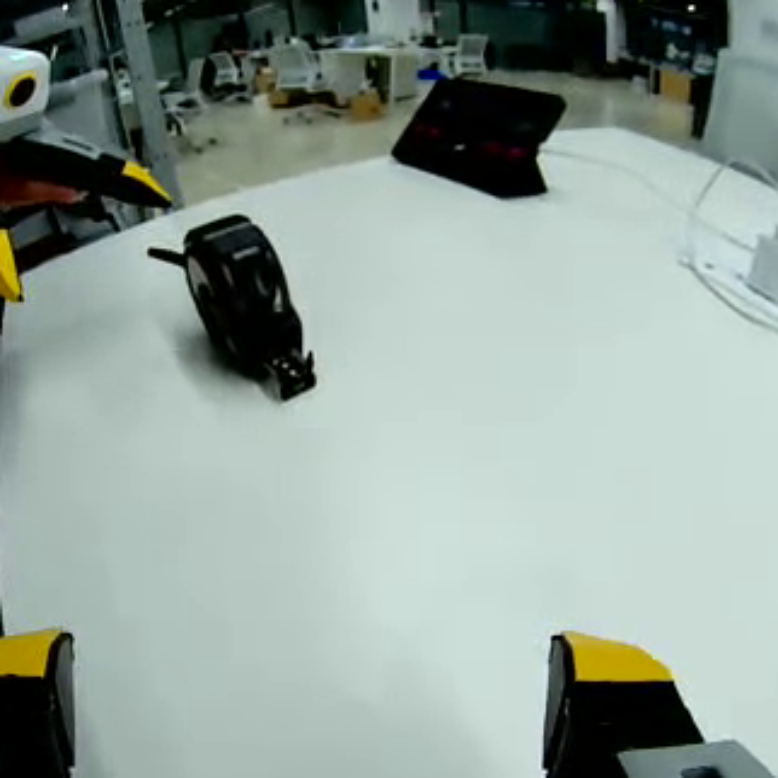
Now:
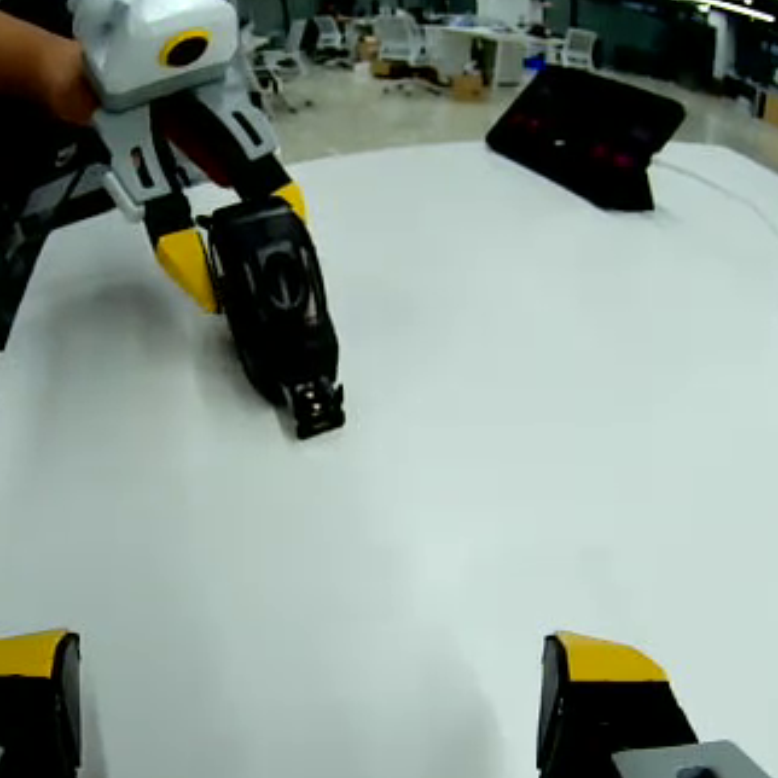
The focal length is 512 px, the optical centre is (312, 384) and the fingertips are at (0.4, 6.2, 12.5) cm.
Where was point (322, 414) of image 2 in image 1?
[299, 377]
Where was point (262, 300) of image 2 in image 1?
[242, 292]
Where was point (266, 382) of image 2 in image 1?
[248, 362]
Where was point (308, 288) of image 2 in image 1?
[274, 282]
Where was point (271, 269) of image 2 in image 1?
[247, 267]
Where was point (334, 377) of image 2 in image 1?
[302, 349]
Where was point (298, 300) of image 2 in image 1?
[269, 291]
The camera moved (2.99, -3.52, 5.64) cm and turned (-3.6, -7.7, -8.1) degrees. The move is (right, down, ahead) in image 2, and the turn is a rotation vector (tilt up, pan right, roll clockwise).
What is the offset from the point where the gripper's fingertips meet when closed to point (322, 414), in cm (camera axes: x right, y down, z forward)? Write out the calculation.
Match in image 1: (299, 377)
Lens distortion: small
Without the rotation = (299, 377) rotated by (3.6, 7.7, 8.1) degrees = (371, 348)
Parallax in y = 348 - 414 = -66 px
Pixels from centre = 348 - 384 = -36 px
Depth = (focal length * move down - pixels from centre * move ahead) / parallax = (512 * (-3.52) - (-36) * 5.64) / (-66) = (-1802.24 - (-203.04)) / (-66) = -1599.2 / (-66) = 24.2 cm
Right of the camera = (x - centre x) * depth / focal length = (322 - 312) * 24.2 / 512 = 0.5 cm
Down from the camera = (y - centre y) * depth / focal length = (414 - 384) * 24.2 / 512 = 1.4 cm
Offset = (right, down, depth) - fingertips = (0.5, 1.4, 24.2) - (0.4, 6.2, 12.5) = (0.1, -4.8, 11.7) cm
Would closing now pinch that exact spot? no
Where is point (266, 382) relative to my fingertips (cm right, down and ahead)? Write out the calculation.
Match in image 1: (248, 362)
Lens distortion: small
Without the rotation = (248, 362) rotated by (3.6, 7.7, 8.1) degrees = (323, 326)
Parallax in x = 323 - 266 = 57 px
Pixels from centre = 323 - 312 = 11 px
Depth = (focal length * move right - pixels from centre * move ahead) / parallax = (512 * 2.99 - 11 * 5.64) / 57 = (1530.88 - 62.04) / 57 = 1468.84 / 57 = 25.8 cm
Right of the camera = (x - centre x) * depth / focal length = (266 - 312) * 25.8 / 512 = -2.3 cm
Down from the camera = (y - centre y) * depth / focal length = (382 - 384) * 25.8 / 512 = -0.1 cm
Offset = (right, down, depth) - fingertips = (-2.3, -0.1, 25.8) - (0.4, 6.2, 12.5) = (-2.7, -6.3, 13.3) cm
Would closing now pinch that exact spot? no
